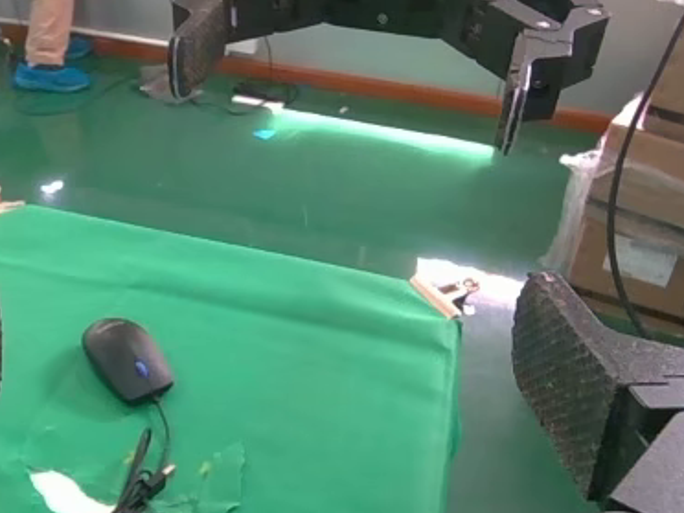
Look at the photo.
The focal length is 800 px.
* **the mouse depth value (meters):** 0.7
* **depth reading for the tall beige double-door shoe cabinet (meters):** not in the image
